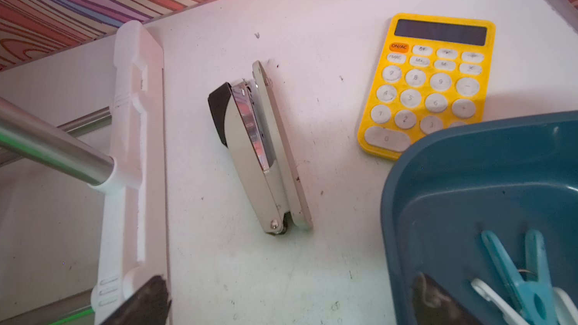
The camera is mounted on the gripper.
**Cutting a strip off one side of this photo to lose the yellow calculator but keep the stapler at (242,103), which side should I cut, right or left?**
right

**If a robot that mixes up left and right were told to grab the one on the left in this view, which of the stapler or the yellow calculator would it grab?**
the yellow calculator

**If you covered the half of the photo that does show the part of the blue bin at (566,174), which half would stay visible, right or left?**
left

